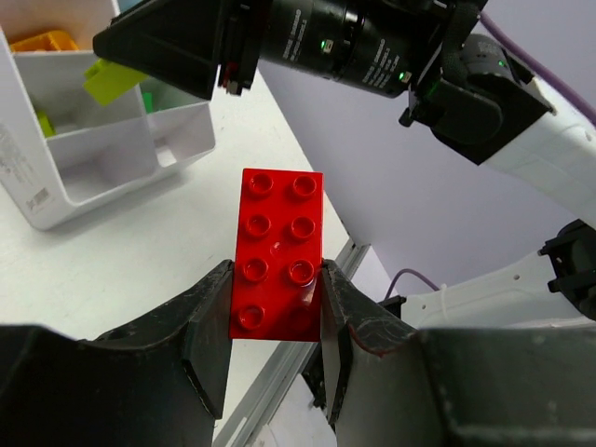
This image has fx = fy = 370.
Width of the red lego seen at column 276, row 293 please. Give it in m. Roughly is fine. around 0.03m
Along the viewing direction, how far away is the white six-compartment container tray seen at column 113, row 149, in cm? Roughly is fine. around 36cm
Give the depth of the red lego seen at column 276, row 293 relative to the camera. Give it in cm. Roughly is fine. around 14cm
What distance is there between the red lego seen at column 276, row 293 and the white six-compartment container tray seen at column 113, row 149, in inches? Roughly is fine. around 12in
